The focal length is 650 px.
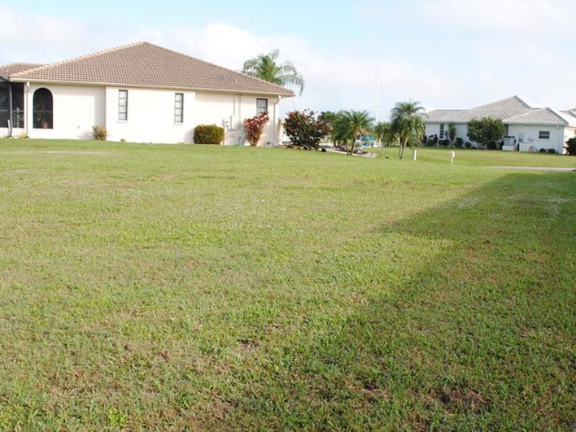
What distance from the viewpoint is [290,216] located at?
9.60 meters

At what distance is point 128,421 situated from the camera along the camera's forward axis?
340cm

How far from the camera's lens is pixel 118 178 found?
13950 mm

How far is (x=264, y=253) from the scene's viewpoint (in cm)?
698

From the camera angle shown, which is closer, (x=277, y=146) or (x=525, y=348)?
(x=525, y=348)

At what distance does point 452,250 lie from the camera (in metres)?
7.14

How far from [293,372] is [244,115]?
34348 millimetres

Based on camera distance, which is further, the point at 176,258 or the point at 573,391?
the point at 176,258

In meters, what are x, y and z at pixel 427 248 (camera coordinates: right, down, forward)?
(1.56, 0.36, 7.24)

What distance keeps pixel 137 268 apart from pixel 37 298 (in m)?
1.16

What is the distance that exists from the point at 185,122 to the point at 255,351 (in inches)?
1301

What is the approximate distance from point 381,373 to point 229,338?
1102 millimetres

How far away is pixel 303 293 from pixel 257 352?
4.38 ft

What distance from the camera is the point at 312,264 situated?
6555mm

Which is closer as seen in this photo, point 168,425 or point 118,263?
point 168,425

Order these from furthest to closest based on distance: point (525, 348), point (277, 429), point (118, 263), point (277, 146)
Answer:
point (277, 146) → point (118, 263) → point (525, 348) → point (277, 429)

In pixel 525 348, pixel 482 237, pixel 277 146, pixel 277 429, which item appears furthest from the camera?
pixel 277 146

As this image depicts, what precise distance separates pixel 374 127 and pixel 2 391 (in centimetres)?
3615

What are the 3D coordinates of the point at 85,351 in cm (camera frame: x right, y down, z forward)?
(-130, 87, 418)

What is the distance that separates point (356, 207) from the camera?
10.6 metres

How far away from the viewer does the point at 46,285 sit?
18.3 feet

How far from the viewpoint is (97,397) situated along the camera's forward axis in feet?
11.9

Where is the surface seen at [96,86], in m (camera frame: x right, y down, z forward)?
(-10.20, -6.89, 34.63)
